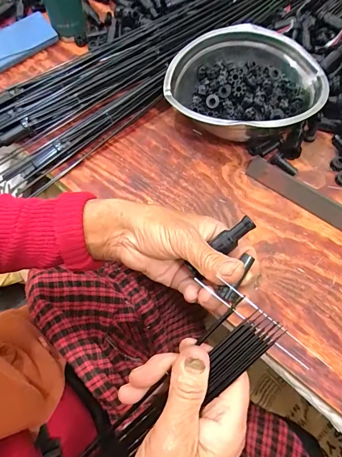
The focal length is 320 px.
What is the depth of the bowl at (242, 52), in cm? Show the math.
Opposite edges: (163, 84), (329, 84)
Real span ≈ 23.1 cm
Apparent span = 329 − 163 = 166 px
Distance from the camera = focal length × real span / apparent span = 320 × 23.1 / 166 = 44.5 cm
